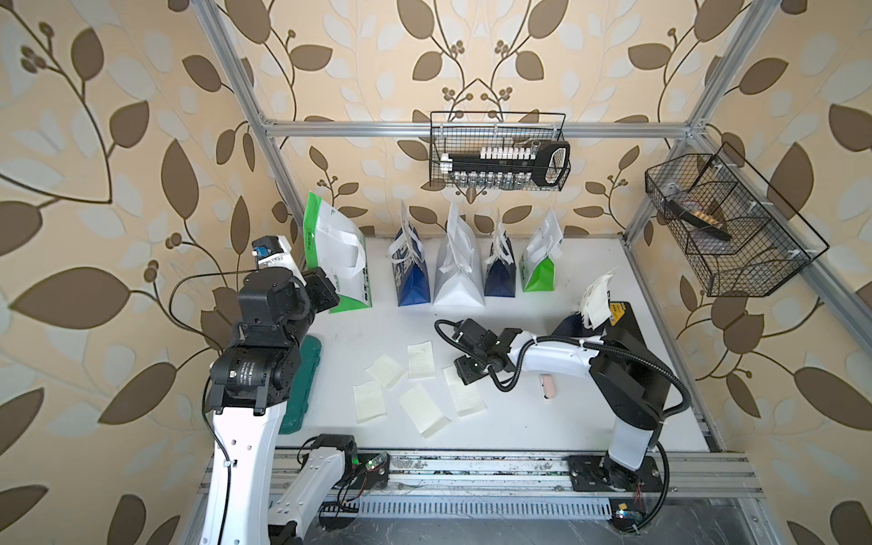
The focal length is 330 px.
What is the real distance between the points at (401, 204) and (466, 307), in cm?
36.9
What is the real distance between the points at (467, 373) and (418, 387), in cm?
16.1
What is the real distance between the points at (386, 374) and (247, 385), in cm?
54.7
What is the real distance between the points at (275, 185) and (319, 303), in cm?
70.2
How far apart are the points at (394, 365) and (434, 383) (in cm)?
12.3
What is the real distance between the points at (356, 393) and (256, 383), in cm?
52.7
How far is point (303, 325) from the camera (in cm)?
47.8
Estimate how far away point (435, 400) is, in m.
0.861
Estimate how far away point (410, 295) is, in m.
1.027
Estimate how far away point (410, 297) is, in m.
1.034
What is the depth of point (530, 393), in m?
0.871
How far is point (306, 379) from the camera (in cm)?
86.4
